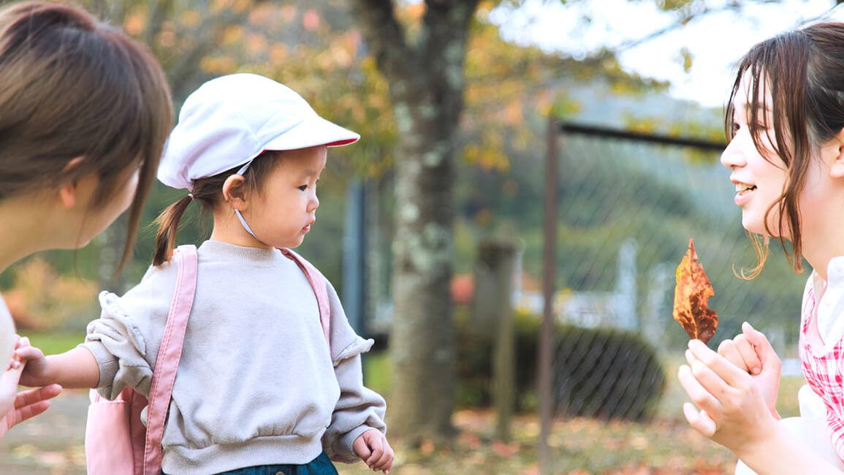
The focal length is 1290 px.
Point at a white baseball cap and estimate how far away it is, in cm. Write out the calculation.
Location: (241, 128)
Endpoints: (166, 144), (358, 134)
Size in the image = sqrt((358 - 166)**2 + (144 - 134)**2) = 192 px
True size ~ 24.7 cm
Distance from the camera = focal length * true size / size in the image = 1290 * 24.7 / 192 = 166.0 cm
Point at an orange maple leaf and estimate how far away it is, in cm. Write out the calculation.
Location: (693, 299)
Endpoints: (689, 239), (699, 340)
Size in the image = sqrt((699 - 689)**2 + (340 - 239)**2) = 101 px
True size ~ 12.8 cm
Distance from the camera = focal length * true size / size in the image = 1290 * 12.8 / 101 = 163.5 cm
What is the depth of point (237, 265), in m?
1.695
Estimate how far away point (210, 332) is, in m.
1.650
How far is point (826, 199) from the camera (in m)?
1.625
